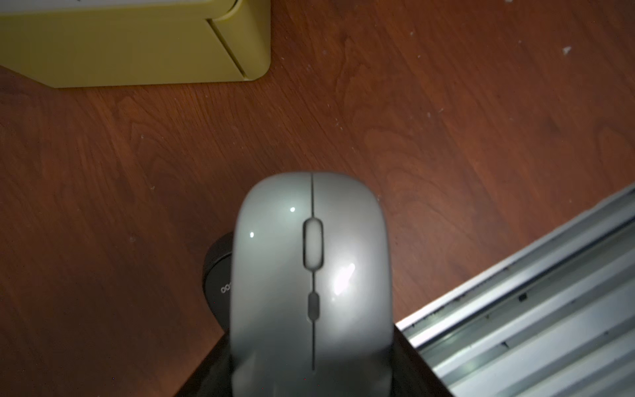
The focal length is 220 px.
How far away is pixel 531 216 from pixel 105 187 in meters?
0.351

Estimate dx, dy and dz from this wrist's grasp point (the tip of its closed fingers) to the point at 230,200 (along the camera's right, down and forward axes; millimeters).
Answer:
(-68, -53, 90)

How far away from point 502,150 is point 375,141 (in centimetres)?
9.7

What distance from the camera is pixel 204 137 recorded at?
0.187 meters

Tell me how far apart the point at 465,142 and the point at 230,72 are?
187 millimetres

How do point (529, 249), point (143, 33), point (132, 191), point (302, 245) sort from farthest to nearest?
point (132, 191) > point (529, 249) > point (143, 33) > point (302, 245)

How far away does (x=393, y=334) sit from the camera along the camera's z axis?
78 mm

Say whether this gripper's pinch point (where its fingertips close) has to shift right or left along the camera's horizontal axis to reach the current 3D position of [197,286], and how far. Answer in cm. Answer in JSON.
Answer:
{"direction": "left", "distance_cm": 9.7}

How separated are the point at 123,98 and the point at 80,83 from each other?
0.030 metres

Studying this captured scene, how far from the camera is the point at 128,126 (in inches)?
7.58

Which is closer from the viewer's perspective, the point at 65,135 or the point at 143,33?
the point at 143,33

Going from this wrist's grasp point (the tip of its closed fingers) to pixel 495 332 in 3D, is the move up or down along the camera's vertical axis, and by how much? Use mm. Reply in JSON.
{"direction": "down", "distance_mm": 43}

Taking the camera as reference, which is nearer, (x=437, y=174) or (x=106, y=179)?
(x=437, y=174)

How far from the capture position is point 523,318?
172mm

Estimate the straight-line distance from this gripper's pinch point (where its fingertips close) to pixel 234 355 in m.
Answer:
0.035

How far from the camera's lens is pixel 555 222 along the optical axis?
0.169 meters

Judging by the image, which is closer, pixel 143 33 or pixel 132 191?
pixel 143 33

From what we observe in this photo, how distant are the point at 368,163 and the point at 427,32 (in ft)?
0.352

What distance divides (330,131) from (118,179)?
18.6 centimetres

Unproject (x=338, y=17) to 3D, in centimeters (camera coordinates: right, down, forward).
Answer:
(2.1, -14.2, 18.0)

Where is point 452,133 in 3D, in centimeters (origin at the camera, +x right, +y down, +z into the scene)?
(10.9, -5.2, 17.4)

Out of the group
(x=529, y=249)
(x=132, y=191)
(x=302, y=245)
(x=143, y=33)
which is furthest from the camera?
(x=132, y=191)

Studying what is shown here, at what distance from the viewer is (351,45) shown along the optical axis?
0.179 meters

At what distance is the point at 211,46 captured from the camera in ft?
0.453

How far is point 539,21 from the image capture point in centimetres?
16.9

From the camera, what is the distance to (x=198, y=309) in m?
0.187

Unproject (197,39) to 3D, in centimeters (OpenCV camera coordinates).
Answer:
(-6.8, -9.2, 13.2)
